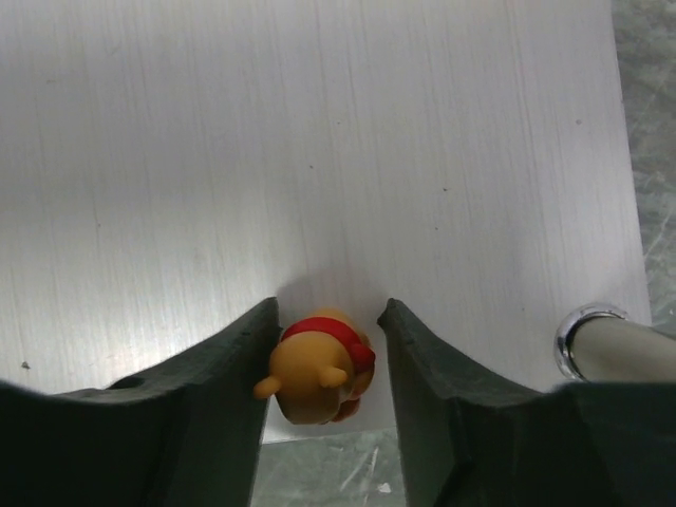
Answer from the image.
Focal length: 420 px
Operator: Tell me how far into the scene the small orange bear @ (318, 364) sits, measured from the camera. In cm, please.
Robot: 10.8
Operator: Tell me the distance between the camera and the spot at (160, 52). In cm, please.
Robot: 15.1
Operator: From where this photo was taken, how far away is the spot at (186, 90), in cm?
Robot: 15.1
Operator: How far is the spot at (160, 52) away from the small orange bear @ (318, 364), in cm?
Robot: 12.7
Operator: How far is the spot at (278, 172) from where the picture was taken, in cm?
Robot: 15.1
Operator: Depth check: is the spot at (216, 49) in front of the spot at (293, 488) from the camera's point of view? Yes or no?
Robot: yes
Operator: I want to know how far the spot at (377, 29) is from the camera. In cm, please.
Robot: 14.9
